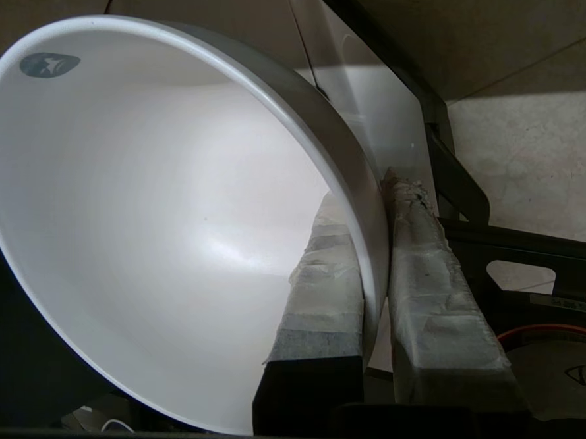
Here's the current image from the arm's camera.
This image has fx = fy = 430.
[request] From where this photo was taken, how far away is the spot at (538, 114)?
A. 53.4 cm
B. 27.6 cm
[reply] A. 53.4 cm
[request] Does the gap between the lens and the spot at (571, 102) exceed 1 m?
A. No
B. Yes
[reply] A. No
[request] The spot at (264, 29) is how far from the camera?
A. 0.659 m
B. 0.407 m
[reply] B. 0.407 m
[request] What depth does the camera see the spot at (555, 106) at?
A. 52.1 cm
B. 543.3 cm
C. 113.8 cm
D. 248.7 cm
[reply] A. 52.1 cm
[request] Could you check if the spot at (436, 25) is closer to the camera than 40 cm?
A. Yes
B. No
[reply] B. No
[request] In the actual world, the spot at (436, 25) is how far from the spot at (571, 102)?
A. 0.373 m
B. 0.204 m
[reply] B. 0.204 m
